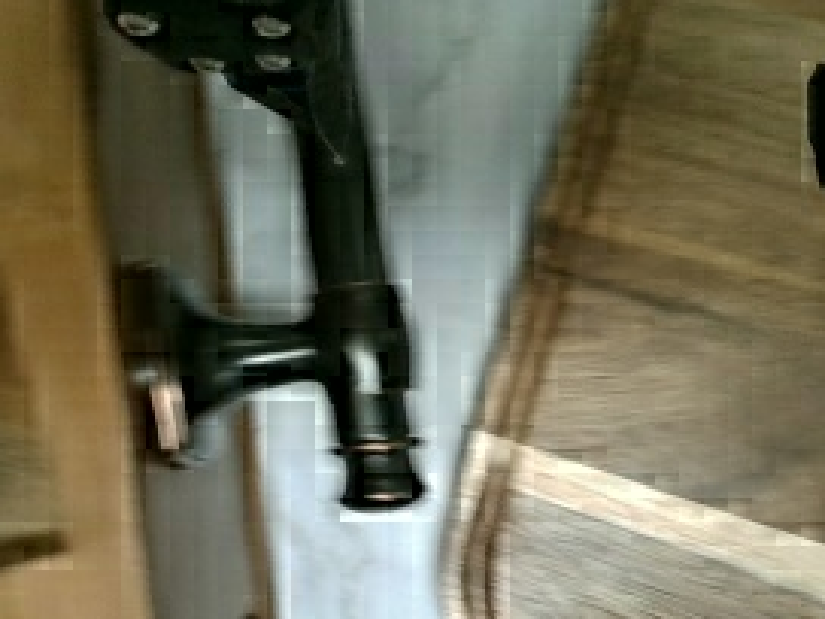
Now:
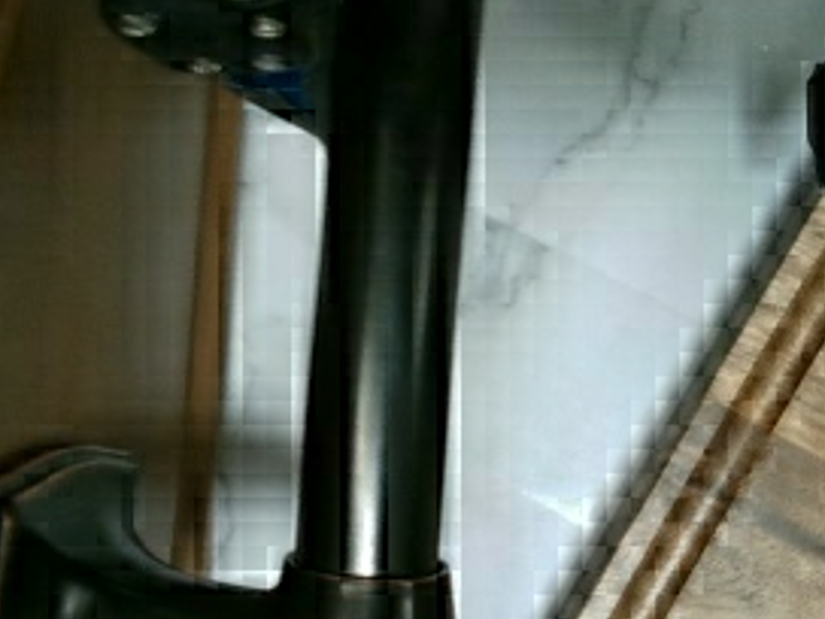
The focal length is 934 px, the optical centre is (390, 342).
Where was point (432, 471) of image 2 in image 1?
[380, 231]
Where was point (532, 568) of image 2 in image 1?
[460, 360]
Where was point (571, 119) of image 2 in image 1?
[425, 74]
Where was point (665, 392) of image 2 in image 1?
[517, 225]
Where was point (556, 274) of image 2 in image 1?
[436, 171]
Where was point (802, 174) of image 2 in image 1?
[571, 79]
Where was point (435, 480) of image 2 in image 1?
[382, 237]
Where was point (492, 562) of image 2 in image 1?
[434, 363]
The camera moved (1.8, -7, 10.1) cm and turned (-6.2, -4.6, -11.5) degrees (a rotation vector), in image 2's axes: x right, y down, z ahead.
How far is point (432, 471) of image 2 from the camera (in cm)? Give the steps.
Same point in image 1: (380, 231)
Lens distortion: small
Corrected for the turn = (380, 231) rotated by (6.2, 4.6, 11.5) degrees = (488, 135)
Disparity in y = 135 - 471 = -336 px
Pixels from centre = 135 - 342 = -207 px
Depth = (focal length × move down - pixels from centre × move ahead) / disparity = (934 × (-7) - (-207) × 10.1) / (-336) = (-6538 - (-2090.7)) / (-336) = -4447.3 / (-336) = 13.2 cm
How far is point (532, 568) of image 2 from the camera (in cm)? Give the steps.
Same point in image 1: (460, 360)
Lens distortion: small
Corrected for the turn = (460, 360) rotated by (6.2, 4.6, 11.5) degrees = (541, 280)
Disparity in y = 280 - 568 = -288 px
Pixels from centre = 280 - 342 = -62 px
Depth = (focal length × move down - pixels from centre × move ahead) / disparity = (934 × (-7) - (-62) × 10.1) / (-288) = (-6538 - (-626.2)) / (-288) = -5911.8 / (-288) = 20.5 cm
